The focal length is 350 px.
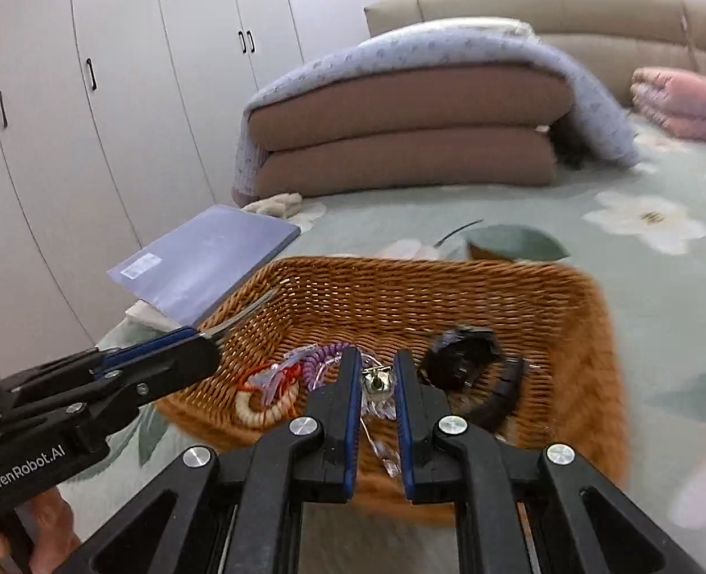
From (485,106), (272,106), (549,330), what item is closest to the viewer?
(549,330)

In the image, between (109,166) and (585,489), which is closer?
(585,489)

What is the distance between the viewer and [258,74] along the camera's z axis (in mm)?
1492

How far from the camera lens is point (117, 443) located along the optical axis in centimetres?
25.7

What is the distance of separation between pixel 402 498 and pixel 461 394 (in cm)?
9.3

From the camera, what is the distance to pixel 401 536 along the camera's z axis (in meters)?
0.161

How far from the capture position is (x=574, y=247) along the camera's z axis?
13.60 inches

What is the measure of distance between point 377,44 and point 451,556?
0.698 metres

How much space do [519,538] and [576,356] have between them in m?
0.175

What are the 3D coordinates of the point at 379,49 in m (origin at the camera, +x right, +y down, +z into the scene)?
(0.040, -0.419, 0.516)

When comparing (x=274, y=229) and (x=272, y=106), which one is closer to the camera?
(x=274, y=229)

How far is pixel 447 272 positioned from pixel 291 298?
0.497ft

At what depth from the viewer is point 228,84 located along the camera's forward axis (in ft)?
4.417

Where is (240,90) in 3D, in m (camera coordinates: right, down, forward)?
(-0.555, -0.922, 1.411)

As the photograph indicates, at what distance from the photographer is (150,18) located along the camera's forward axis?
89.6 centimetres

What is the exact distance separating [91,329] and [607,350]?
129.2cm

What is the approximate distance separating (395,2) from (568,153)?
1285 mm

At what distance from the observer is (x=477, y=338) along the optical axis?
0.639ft

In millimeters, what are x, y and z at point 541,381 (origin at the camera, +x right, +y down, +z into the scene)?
(128, 67, 209)

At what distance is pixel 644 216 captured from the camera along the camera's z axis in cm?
35.7

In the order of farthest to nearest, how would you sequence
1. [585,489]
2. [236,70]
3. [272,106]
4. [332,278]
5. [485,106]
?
[236,70]
[272,106]
[485,106]
[332,278]
[585,489]

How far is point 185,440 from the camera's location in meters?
0.253

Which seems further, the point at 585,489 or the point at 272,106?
the point at 272,106
